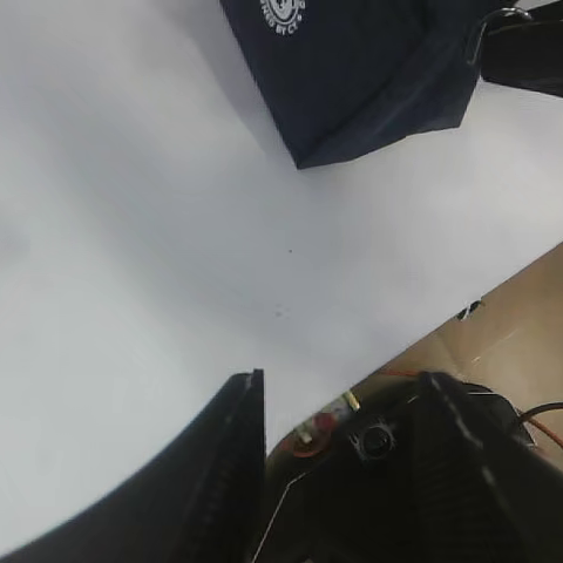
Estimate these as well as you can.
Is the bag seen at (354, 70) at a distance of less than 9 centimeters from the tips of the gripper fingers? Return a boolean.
False
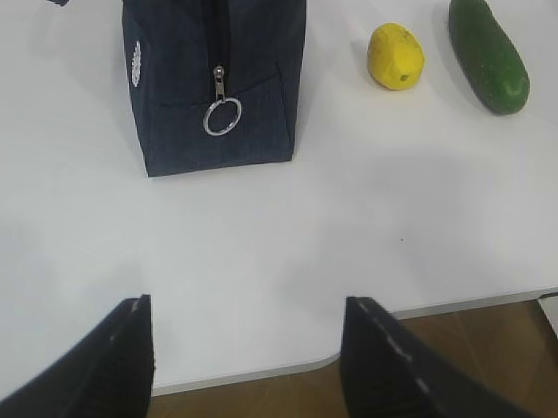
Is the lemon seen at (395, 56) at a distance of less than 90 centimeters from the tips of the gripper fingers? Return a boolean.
True
